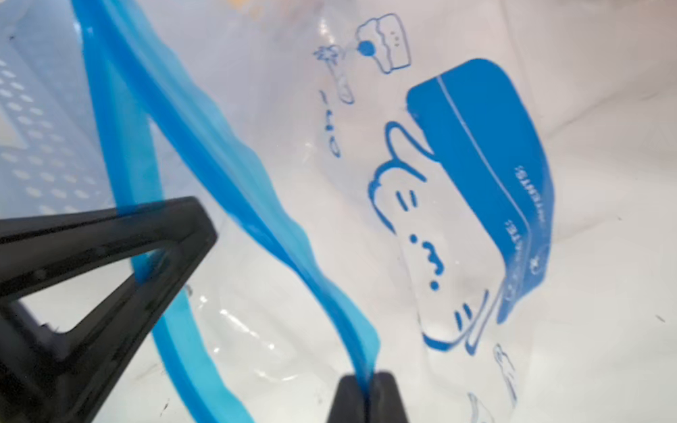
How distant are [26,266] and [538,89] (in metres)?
0.239

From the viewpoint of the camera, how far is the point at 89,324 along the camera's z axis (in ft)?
0.494

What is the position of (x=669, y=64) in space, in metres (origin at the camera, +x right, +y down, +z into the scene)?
(0.175, -0.072, 0.223)

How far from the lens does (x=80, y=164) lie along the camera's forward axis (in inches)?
12.41

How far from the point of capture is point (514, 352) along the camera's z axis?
0.243 meters

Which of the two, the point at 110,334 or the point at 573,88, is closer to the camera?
the point at 110,334

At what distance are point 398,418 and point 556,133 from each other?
203mm

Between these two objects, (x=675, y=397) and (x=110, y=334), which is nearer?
(x=110, y=334)

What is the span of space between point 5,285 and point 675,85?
0.942 ft

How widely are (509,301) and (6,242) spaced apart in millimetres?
216

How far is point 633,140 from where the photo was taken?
8.94 inches

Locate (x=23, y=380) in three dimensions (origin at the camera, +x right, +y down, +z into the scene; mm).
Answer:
(-79, 39, 126)

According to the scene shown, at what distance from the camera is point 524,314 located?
0.793 ft

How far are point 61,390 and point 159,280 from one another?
0.035m

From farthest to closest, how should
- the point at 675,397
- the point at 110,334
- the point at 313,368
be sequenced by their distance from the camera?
the point at 313,368 → the point at 675,397 → the point at 110,334

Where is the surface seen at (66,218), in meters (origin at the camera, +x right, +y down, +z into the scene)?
(-0.075, 0.001, 0.131)

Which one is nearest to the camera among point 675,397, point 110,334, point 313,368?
point 110,334

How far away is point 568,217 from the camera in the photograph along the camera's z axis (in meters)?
0.236

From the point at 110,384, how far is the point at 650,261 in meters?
0.237

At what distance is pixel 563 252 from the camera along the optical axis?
0.236m

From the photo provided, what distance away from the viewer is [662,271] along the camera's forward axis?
0.727 feet

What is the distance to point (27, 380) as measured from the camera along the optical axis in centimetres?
12.7
